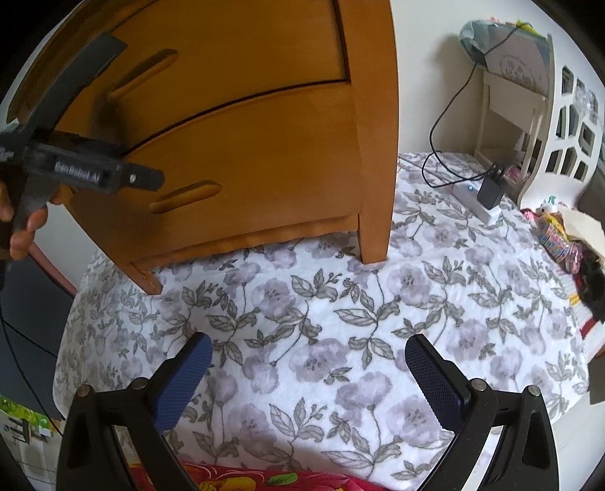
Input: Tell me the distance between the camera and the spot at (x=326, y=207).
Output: ~26.0 centimetres
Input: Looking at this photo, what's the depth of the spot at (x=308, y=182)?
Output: ~23.0 centimetres
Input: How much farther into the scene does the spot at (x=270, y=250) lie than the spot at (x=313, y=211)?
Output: ~14.7 centimetres
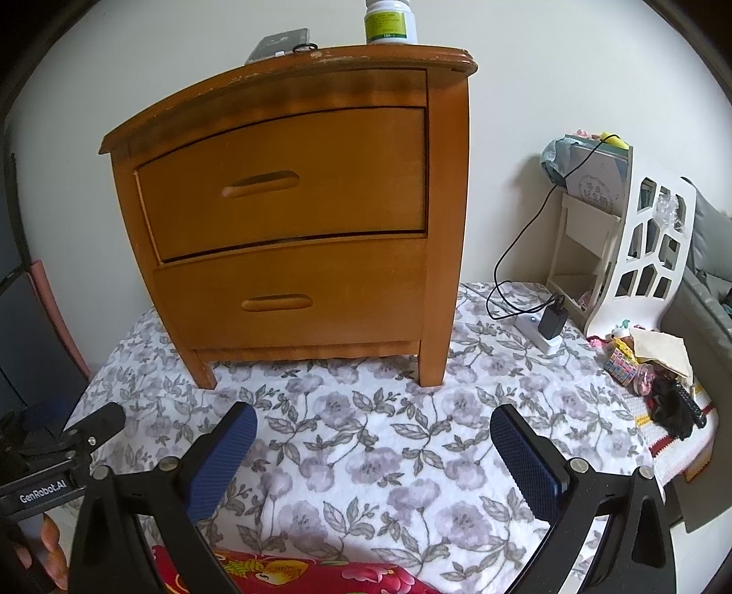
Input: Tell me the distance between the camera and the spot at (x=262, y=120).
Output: ~23.2 centimetres
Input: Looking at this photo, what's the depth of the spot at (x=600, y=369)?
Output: ~44.8 centimetres
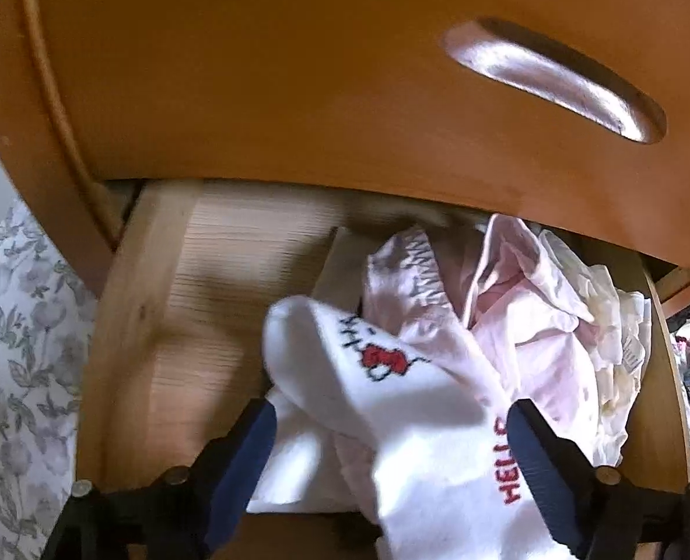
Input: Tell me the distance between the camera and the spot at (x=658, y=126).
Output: ~8.9 centimetres
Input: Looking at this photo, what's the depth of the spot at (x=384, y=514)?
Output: ~10.9 centimetres
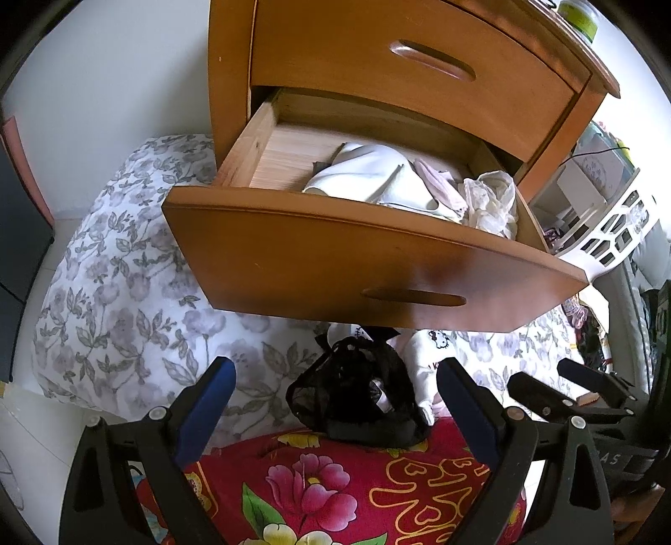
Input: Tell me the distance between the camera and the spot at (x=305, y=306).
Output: ~22.4 centimetres
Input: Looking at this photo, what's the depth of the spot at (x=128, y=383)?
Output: ~27.0 centimetres
